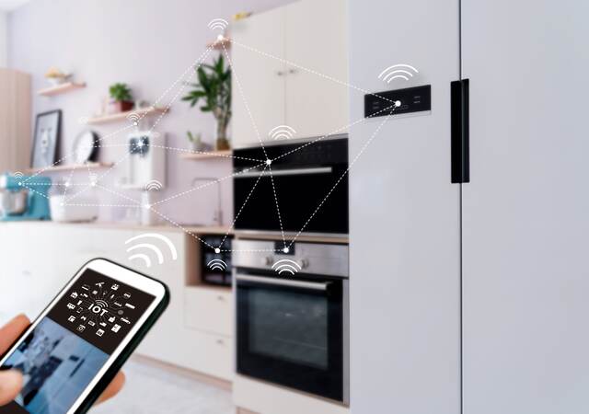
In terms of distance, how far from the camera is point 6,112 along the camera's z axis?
15.0 feet

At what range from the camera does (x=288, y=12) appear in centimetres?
202

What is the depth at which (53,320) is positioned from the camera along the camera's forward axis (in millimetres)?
775

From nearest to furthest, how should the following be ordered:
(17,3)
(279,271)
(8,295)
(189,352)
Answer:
1. (279,271)
2. (189,352)
3. (8,295)
4. (17,3)

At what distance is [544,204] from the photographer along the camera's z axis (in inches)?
50.2

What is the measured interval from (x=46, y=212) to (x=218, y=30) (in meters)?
2.32

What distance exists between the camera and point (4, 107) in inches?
179

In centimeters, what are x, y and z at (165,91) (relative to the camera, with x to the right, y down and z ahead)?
(-91, -81, 334)

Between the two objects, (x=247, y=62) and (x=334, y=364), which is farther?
(x=247, y=62)

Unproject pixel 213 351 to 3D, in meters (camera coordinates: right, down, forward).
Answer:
(-0.42, 0.75, 2.48)

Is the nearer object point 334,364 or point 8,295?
point 334,364

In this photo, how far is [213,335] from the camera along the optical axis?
2.47 metres

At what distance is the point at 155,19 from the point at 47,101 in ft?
5.91

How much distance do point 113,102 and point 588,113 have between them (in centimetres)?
320

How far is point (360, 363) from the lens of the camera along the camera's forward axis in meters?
1.60

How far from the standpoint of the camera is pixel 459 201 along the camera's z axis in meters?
1.39

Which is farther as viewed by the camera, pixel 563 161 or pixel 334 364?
pixel 334 364

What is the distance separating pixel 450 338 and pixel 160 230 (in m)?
1.85

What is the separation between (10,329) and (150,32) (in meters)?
3.02

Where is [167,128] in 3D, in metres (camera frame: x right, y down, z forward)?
(-0.89, -0.55, 3.32)

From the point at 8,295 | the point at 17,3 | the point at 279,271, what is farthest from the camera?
the point at 17,3

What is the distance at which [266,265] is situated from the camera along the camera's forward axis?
6.74ft

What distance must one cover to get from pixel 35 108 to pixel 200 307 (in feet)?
11.0
